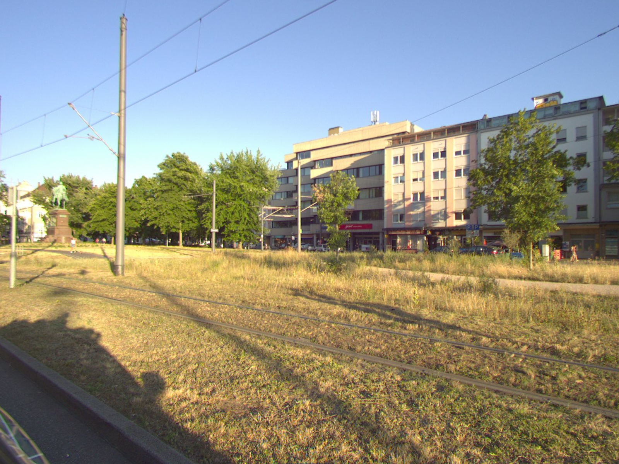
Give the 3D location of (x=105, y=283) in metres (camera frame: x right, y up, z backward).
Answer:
(-7.80, -1.90, -14.73)

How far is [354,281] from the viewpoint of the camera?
13.5 meters

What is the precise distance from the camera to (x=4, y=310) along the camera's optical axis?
804 cm

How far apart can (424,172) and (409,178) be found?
8.28 feet

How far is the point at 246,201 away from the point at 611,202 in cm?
4662

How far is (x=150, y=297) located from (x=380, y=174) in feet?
202

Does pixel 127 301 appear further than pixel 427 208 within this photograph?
No

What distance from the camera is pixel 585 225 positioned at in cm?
4281

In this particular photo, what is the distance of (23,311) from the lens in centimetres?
795

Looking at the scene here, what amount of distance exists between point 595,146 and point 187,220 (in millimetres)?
58755

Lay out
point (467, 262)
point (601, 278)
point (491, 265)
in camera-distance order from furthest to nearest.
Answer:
point (467, 262) > point (491, 265) > point (601, 278)

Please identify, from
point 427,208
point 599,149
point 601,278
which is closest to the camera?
point 601,278

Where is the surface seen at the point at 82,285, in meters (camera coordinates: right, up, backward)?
(-8.19, -1.87, -13.95)

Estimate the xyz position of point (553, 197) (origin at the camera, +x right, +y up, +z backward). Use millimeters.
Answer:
(9824, 1344, -15545)

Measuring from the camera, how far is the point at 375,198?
68.8 metres

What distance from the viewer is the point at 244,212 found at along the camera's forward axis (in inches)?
2373

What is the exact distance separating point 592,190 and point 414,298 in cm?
4453

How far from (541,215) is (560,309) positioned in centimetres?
1042

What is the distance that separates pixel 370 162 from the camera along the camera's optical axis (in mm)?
69664

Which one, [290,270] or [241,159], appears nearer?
[290,270]

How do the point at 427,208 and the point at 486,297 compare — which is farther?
the point at 427,208

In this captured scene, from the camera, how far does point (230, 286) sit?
524 inches

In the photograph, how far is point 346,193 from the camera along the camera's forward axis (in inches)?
683
